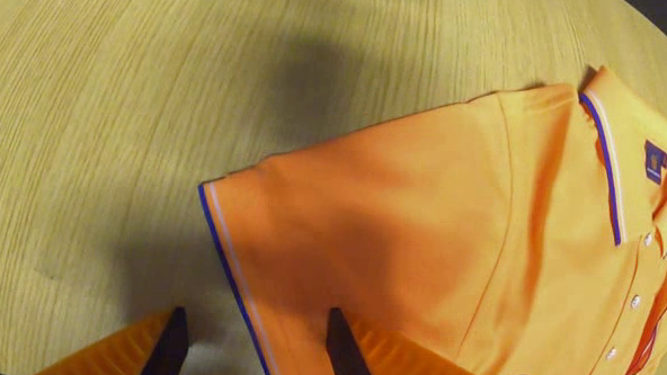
viewer distance to the spot at (1,242) = 11 cm
the spot at (1,163) range from camera = 12 cm
the sleeve at (350,240) z distance from camera = 14 cm
depth order the spot at (353,178) vs the spot at (534,73) - farther = the spot at (534,73)
the spot at (508,104) camera range = 16 cm
measured depth of the spot at (298,345) = 13 cm
estimated depth of the spot at (30,71) = 12 cm
